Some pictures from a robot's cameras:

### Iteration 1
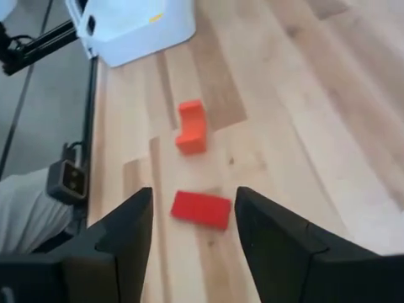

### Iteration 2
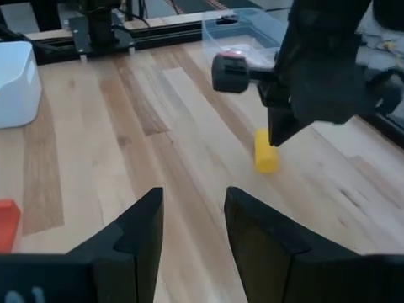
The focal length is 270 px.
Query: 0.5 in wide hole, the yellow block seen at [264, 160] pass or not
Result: no
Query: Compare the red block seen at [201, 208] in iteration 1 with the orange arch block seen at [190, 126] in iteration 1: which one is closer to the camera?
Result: the red block
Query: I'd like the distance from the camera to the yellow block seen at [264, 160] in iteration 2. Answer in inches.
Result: approximately 14.1 in
